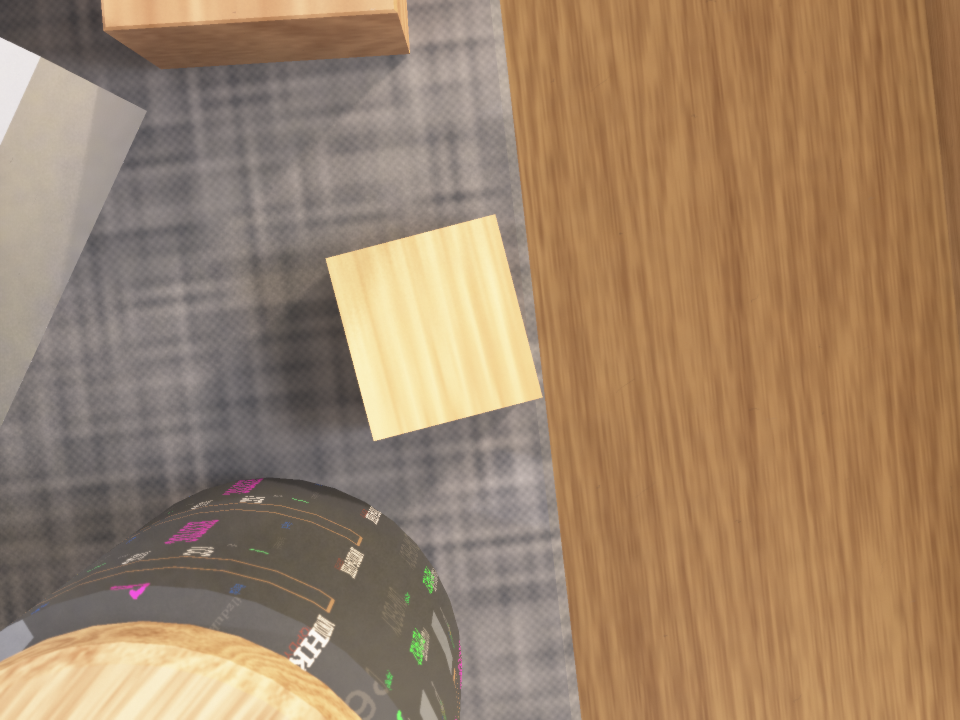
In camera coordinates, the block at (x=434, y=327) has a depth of 11 inches.
